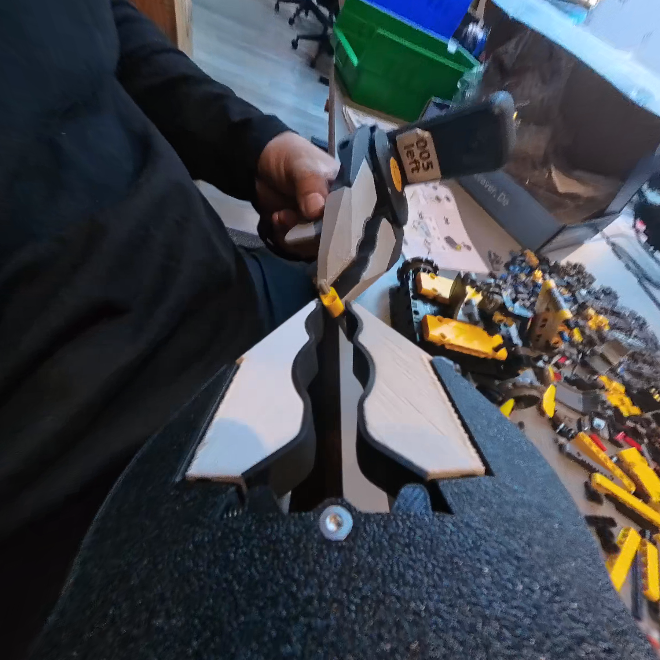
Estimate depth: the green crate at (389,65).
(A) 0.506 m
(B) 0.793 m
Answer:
(A)
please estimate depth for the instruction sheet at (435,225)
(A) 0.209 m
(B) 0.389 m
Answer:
(B)
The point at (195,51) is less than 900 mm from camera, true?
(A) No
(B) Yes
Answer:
(A)
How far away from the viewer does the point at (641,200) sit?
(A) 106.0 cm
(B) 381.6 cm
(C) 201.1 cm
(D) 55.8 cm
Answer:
(C)
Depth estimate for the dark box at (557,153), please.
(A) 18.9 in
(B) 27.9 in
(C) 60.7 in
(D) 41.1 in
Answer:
(A)
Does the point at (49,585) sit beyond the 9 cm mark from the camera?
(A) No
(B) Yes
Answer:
(B)
